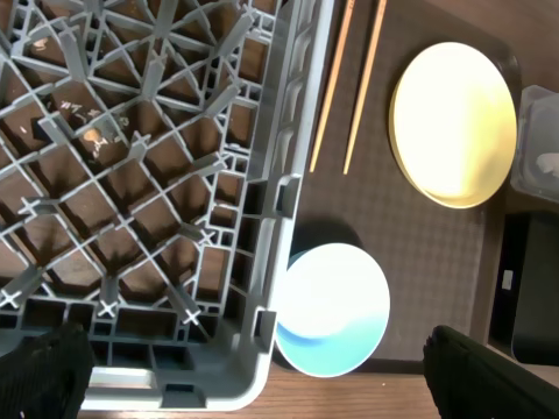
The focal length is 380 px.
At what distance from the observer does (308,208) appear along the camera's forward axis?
0.379 m

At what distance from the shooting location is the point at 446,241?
45.3 centimetres

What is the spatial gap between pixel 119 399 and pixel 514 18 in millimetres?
606

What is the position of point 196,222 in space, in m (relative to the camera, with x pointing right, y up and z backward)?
(-0.072, -0.011, -0.321)

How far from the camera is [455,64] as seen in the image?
1.455 feet

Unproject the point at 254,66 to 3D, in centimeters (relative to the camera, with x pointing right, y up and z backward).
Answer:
(-2.4, 13.1, -34.8)

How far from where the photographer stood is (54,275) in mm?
284

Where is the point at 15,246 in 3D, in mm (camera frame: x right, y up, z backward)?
(-196, -27, -269)

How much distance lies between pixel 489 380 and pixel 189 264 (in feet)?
0.921

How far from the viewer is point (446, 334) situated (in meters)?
0.090

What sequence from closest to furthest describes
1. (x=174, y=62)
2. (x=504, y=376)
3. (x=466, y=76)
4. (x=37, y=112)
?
1. (x=504, y=376)
2. (x=37, y=112)
3. (x=174, y=62)
4. (x=466, y=76)

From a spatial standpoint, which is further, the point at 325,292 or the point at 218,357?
the point at 325,292

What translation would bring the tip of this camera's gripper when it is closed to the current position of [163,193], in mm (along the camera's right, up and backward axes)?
(-89, 47, -210)

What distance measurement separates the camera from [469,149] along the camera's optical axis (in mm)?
462

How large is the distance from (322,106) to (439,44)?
0.528 ft

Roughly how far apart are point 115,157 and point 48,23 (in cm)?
10.8

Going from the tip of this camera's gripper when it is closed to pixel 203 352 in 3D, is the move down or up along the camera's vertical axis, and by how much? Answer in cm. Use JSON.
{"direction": "down", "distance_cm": 8.6}

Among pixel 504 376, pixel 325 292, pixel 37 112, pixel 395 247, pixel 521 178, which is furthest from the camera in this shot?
pixel 521 178

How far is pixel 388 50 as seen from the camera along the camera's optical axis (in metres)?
0.416

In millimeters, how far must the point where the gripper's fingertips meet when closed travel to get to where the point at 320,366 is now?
277

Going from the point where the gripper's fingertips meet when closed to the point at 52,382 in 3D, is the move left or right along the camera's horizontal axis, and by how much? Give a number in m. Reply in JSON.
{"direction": "left", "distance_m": 0.043}

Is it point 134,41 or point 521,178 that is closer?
point 134,41

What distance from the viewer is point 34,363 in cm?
7.2

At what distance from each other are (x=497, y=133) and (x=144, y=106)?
412 millimetres

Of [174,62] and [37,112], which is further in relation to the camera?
[174,62]

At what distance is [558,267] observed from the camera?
535mm

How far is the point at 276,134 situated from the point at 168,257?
0.139 m
